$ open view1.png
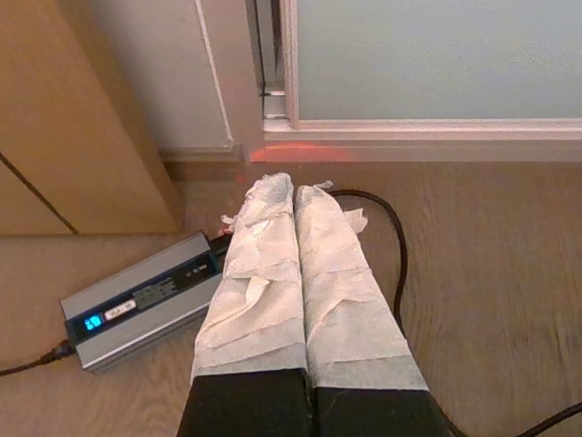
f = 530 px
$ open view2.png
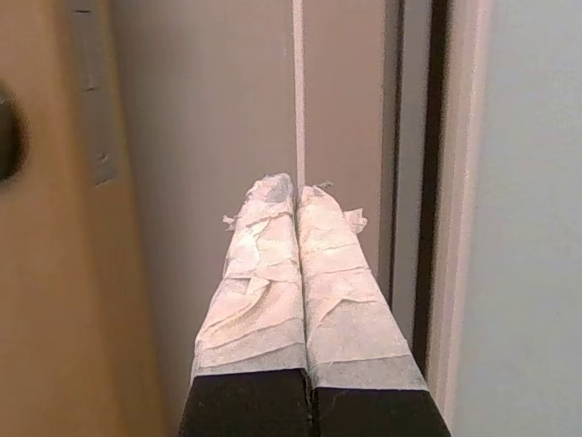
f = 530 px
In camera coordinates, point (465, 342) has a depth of 39.4 centimetres.
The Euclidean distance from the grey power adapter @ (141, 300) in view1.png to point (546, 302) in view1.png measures 53.0 centimetres.
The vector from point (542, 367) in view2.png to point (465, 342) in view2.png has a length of 5.0 centimetres.
